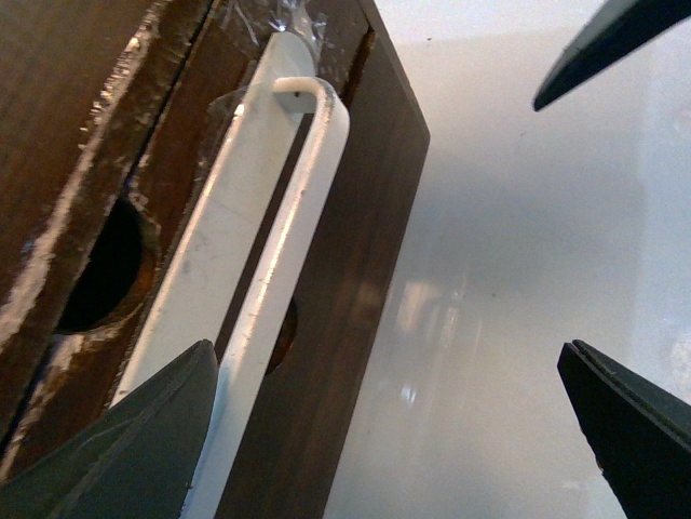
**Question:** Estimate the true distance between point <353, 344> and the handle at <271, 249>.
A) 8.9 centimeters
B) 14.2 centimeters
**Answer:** B)

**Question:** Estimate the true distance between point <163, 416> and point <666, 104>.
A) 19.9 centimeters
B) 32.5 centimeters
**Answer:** B)

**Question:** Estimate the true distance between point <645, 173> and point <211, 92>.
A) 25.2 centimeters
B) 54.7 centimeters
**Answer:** A)

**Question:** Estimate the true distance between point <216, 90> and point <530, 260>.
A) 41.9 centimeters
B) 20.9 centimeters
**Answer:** B)

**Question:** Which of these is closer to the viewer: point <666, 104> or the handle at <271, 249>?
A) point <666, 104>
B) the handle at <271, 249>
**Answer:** B)

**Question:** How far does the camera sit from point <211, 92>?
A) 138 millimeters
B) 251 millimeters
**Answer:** A)

